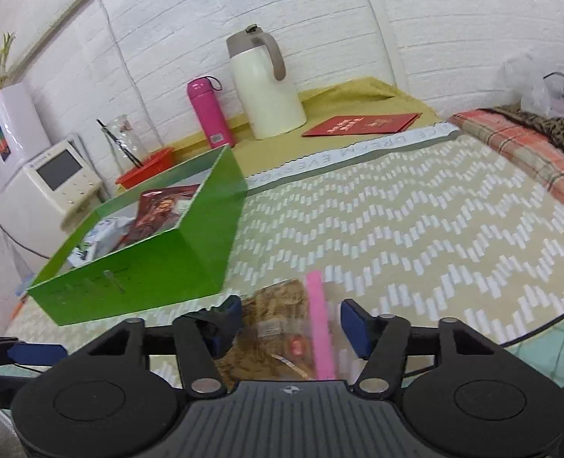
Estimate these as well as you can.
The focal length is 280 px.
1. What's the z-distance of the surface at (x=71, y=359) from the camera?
Around 54 millimetres
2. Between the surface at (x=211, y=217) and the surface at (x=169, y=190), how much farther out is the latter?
Around 92 millimetres
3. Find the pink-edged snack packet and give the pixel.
(x=287, y=329)
